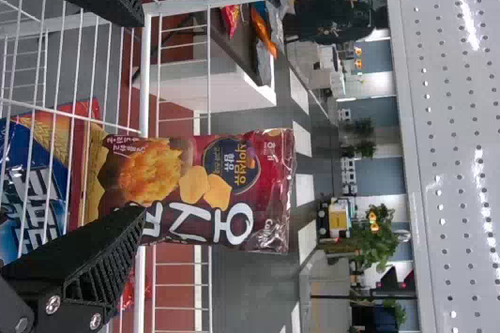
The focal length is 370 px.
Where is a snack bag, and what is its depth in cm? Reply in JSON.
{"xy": [209, 189], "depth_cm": 41.1}
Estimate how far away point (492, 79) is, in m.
0.42
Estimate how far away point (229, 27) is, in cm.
131.9
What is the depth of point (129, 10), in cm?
14.0
